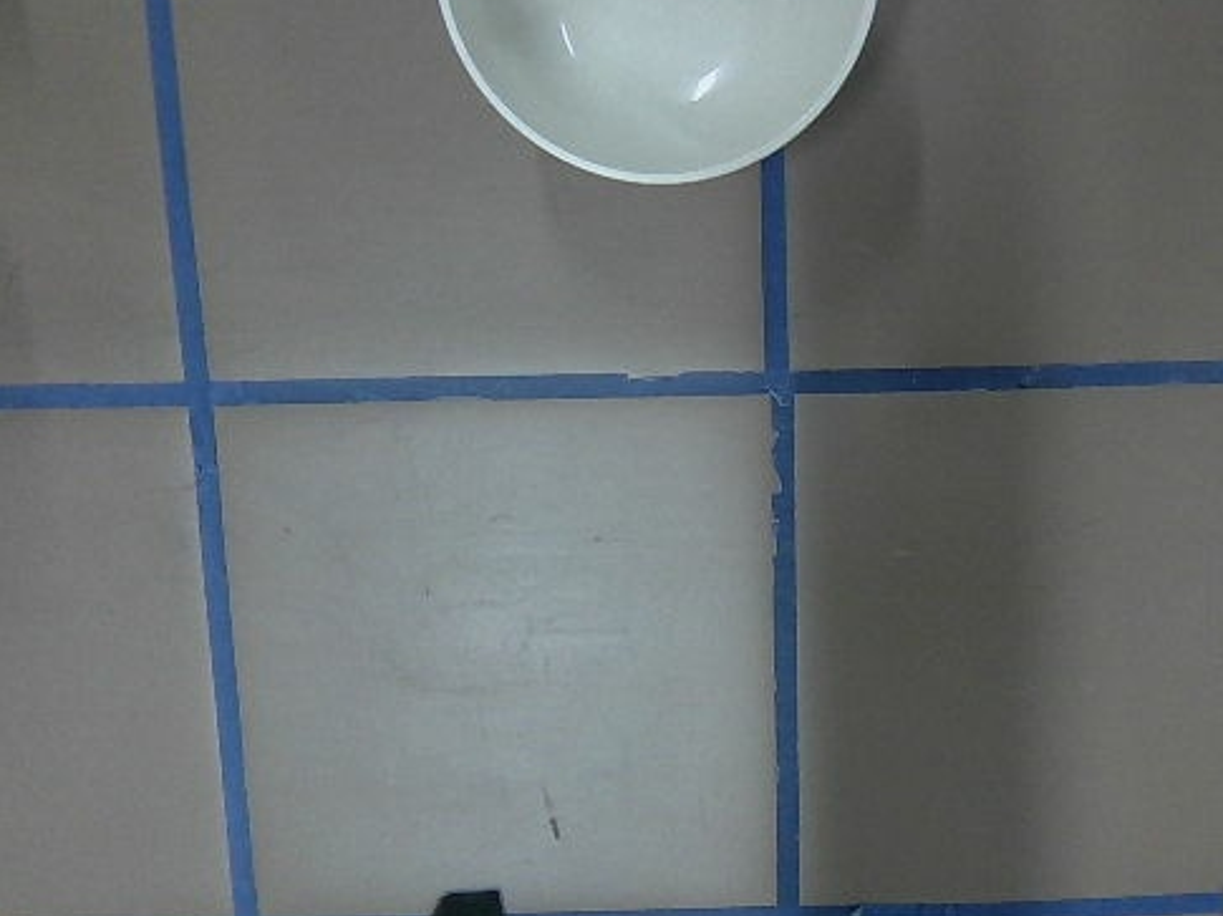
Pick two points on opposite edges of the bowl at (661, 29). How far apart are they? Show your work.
Actual size ≈ 14.2 cm
Edges: (450, 31), (866, 31)
Size in the image = 866 - 450 = 416 px
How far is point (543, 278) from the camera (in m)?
0.47
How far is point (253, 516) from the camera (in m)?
0.49
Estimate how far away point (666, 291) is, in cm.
47.6
